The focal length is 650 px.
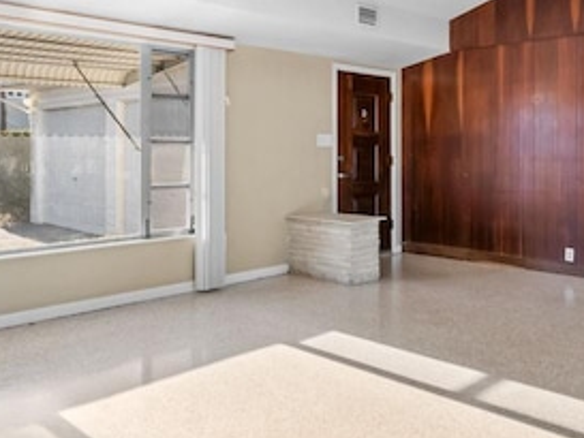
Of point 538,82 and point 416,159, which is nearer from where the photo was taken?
point 538,82

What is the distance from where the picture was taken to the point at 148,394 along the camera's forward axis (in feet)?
11.5

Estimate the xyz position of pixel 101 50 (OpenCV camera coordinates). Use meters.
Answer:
(-1.58, -1.42, 5.40)

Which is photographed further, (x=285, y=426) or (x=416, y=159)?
(x=416, y=159)

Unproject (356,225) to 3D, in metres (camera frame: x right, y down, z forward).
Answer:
(0.62, 0.05, 6.21)

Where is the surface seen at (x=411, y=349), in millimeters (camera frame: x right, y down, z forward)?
(772, 822, 4217)

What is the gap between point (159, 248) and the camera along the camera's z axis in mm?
5718

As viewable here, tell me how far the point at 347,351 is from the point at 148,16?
9.67ft

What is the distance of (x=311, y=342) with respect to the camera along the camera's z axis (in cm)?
439

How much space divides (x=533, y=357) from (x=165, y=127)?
3.55 m

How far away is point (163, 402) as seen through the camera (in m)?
3.38

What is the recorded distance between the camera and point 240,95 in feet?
20.3

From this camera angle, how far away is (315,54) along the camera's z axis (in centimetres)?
677

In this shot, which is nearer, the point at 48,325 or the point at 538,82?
the point at 48,325

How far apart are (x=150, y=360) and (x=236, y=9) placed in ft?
8.82

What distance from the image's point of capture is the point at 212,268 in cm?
596

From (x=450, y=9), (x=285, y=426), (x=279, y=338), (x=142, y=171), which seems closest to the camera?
(x=285, y=426)

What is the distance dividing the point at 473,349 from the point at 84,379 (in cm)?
235

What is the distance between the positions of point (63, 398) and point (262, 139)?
11.6 feet

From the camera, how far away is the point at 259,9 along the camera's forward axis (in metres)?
5.15

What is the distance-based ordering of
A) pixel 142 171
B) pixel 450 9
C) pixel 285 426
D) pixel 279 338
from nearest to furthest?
pixel 285 426 → pixel 279 338 → pixel 142 171 → pixel 450 9

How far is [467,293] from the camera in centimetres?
577

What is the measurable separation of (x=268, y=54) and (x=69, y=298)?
2952 mm
